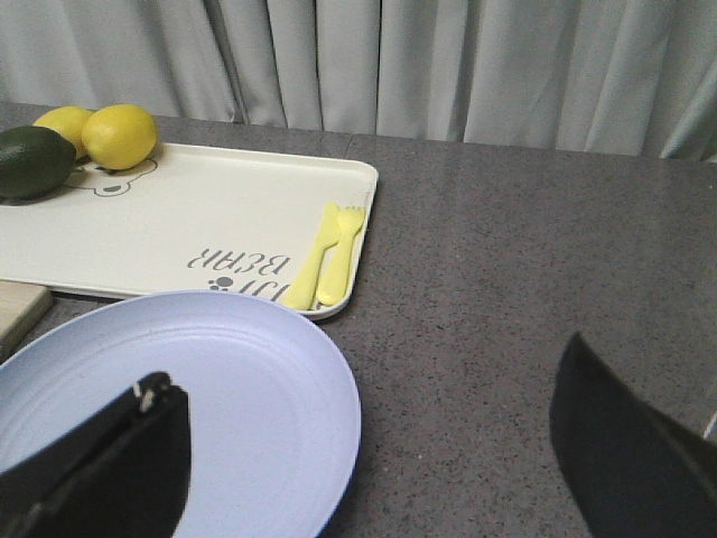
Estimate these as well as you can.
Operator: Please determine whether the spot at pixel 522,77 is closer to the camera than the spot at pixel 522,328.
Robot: No.
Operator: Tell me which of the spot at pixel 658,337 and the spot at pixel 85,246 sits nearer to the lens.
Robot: The spot at pixel 658,337.
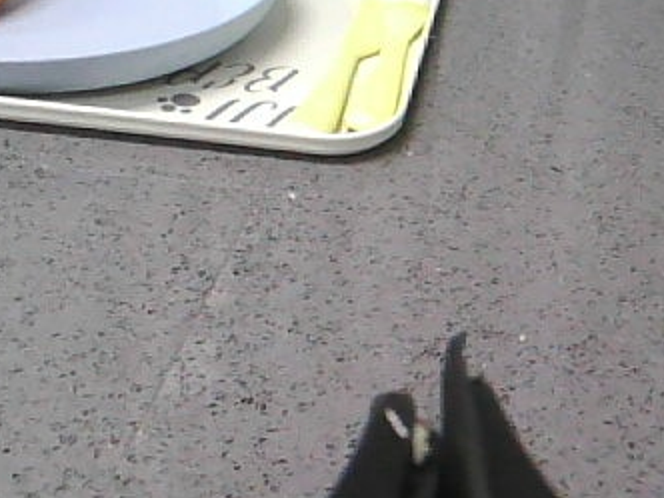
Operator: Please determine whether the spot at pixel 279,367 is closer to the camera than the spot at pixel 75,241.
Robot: Yes.
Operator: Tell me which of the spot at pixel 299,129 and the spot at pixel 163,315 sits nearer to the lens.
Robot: The spot at pixel 163,315.
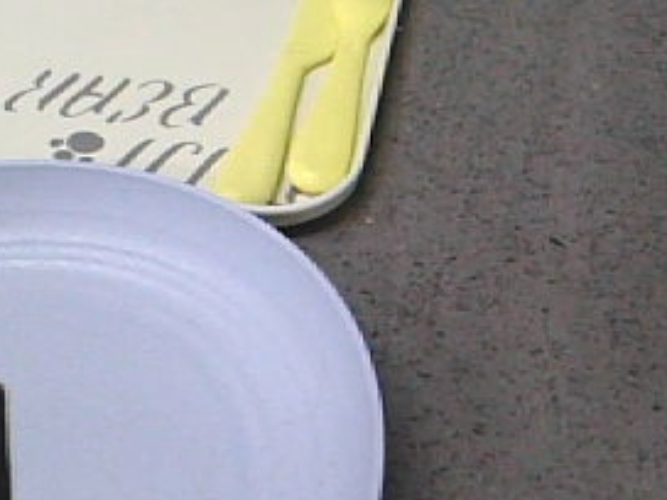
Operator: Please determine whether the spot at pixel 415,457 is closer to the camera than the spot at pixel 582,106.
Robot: Yes.
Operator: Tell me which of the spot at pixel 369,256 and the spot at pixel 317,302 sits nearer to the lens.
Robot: The spot at pixel 317,302.
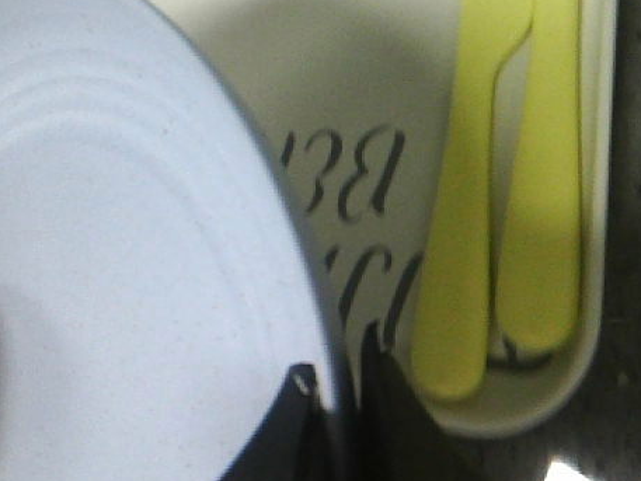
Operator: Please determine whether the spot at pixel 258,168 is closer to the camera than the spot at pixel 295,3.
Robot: Yes.
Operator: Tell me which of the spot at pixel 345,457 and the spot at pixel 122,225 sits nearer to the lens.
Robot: The spot at pixel 345,457.
